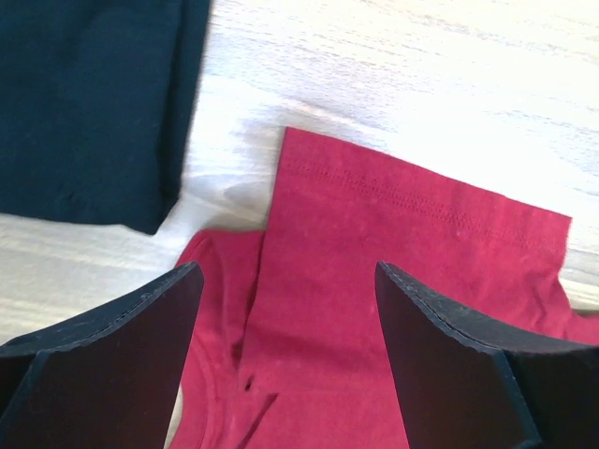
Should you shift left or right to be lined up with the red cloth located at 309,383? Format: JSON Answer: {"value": "right"}
